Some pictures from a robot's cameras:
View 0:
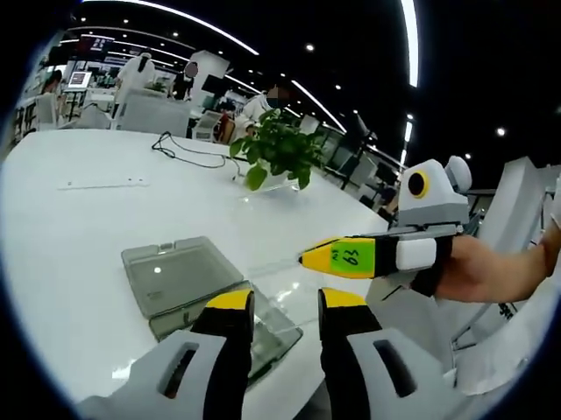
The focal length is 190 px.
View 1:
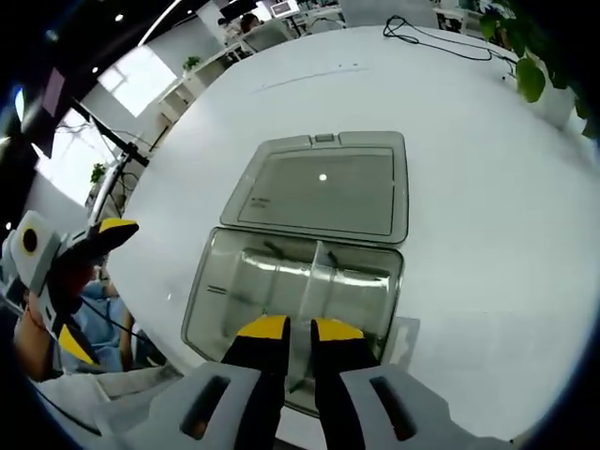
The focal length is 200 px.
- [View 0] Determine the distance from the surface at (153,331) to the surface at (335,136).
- 226.2 inches
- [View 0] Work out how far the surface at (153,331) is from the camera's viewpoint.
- 4.7 inches
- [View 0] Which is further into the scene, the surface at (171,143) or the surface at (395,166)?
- the surface at (395,166)
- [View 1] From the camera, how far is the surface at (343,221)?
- 5.8 inches
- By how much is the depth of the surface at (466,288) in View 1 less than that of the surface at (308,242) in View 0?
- 16.8 inches
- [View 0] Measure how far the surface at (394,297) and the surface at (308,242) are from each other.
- 11.5 inches
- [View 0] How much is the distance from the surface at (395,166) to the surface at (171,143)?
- 223.5 inches
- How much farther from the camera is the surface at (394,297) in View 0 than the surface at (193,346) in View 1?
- 7.2 inches
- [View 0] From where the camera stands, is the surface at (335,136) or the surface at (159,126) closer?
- the surface at (159,126)
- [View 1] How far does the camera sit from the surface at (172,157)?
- 17.4 inches
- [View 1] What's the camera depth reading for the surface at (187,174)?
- 13.6 inches
